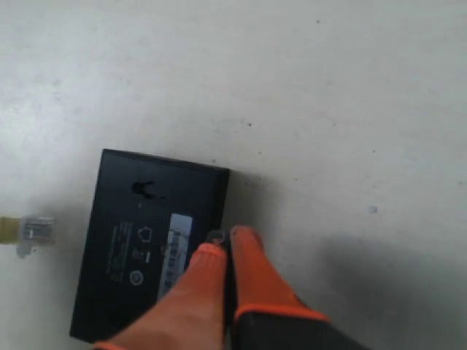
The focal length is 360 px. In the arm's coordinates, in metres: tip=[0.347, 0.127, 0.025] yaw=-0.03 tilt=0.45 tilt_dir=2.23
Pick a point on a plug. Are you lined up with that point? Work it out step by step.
Plug: at (36, 227)
Spot straight below the gripper: (255, 230)
Gap right in the picture ≈ -0.112 m
Gap up in the picture ≈ -0.006 m
Picture right, in the arm's axes = (cos(yaw), sin(yaw)) = (cos(-0.03), sin(-0.03)) = (1.000, -0.030)
Picture up, in the arm's axes = (-sin(yaw), cos(yaw)) = (0.030, 1.000)
Move = gap right × picture right + gap up × picture up = -0.112 × (1.000, -0.030) + (-0.006) × (0.030, 1.000) = (-0.112, -0.003) m
Target = tip + move = (0.347, 0.127) + (-0.112, -0.003) = (0.235, 0.124) m
Length of the move = √((-0.112)² + (-0.003)²) = 0.112 m
Lined up (within 0.02 m)? 0.112 ≥ 0.02, so no
